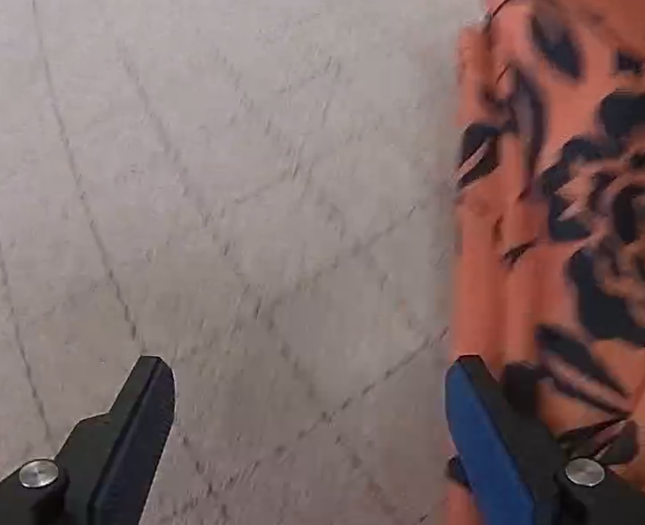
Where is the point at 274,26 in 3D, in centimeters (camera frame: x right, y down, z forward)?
(-2.1, -10.1, 21.9)

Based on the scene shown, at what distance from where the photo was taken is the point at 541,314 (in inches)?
4.59

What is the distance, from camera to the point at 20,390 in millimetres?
136

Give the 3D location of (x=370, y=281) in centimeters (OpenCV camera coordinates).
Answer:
(1.3, 0.5, 15.4)

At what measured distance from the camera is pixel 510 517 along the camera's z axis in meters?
0.08

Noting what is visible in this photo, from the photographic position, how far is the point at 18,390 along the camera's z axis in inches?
5.34

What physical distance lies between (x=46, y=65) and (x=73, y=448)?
0.20 meters

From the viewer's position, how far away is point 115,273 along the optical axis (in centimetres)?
15.6

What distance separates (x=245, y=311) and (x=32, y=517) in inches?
3.58

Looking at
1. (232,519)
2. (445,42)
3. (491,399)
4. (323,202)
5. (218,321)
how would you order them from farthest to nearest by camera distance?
1. (445,42)
2. (323,202)
3. (218,321)
4. (232,519)
5. (491,399)

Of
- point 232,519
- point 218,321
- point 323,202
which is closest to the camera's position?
point 232,519

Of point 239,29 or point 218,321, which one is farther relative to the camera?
point 239,29

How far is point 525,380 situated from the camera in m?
0.11

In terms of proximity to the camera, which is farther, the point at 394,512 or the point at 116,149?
the point at 116,149

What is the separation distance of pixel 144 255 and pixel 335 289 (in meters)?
0.06

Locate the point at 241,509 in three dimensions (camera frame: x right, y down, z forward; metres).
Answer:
(-0.019, 0.059, 0.121)

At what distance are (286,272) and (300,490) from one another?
6.1cm

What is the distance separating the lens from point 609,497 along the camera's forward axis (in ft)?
0.23

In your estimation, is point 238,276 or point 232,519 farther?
point 238,276

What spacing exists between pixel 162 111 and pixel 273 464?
13.3 cm

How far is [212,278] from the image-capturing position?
6.11 inches

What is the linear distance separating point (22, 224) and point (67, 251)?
0.96 inches

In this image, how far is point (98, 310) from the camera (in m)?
0.15
